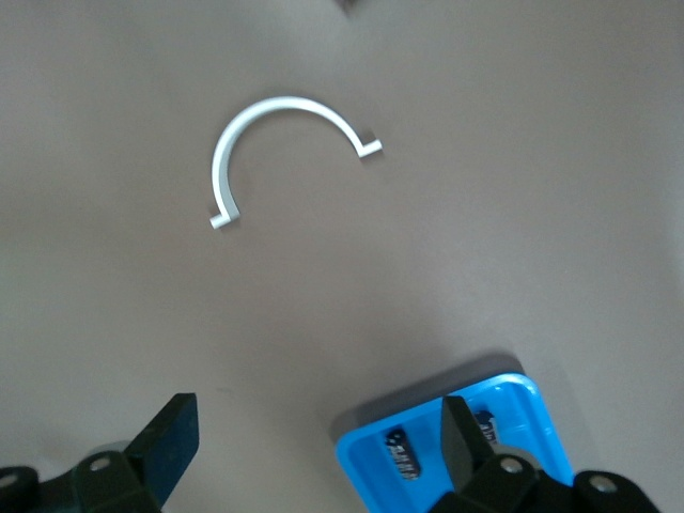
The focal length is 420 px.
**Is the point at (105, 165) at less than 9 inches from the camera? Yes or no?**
No

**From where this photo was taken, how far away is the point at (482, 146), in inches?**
17.2 inches

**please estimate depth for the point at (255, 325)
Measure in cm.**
50.8 centimeters

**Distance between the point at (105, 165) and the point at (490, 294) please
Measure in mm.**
461 millimeters

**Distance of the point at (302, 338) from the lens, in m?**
0.511 meters

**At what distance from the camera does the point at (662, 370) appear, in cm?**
50.7 centimeters

